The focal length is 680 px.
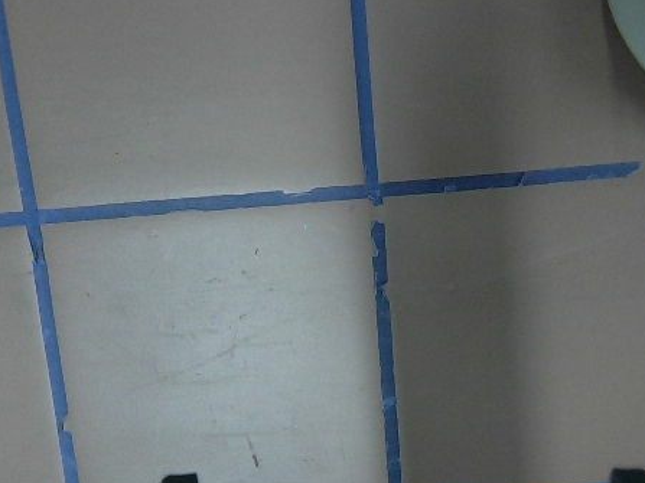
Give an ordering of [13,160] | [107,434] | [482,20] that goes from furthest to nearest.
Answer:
[107,434] > [13,160] > [482,20]

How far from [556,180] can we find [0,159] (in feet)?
1.26

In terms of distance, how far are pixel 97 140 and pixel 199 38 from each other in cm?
9.9

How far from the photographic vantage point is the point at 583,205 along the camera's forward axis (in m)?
0.47

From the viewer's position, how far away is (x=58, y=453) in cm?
51.5

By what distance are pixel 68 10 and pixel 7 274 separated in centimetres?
18.9

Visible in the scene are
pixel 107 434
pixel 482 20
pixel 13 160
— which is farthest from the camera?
pixel 107 434

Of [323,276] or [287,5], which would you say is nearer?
[287,5]

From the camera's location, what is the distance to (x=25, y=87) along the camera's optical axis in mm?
466

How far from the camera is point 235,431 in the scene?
0.51 meters

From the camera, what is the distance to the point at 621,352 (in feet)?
1.58

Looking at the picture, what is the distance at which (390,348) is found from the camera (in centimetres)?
48.9

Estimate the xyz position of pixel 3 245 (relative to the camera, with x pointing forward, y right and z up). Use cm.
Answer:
(48.7, -22.5, -0.3)

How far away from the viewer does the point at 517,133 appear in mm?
458

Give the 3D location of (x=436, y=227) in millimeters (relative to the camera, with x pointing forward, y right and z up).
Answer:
(472, 80, 10)

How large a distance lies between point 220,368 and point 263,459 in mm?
78

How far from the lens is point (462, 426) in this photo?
1.635 ft

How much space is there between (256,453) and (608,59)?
14.81 inches

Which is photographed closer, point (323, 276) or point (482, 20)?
point (482, 20)

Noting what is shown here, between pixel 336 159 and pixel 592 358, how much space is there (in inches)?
9.29

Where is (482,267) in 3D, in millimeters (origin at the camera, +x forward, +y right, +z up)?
(476, 114, -19)

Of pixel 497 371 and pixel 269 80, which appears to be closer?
pixel 269 80

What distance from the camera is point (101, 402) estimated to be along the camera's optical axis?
0.51 meters
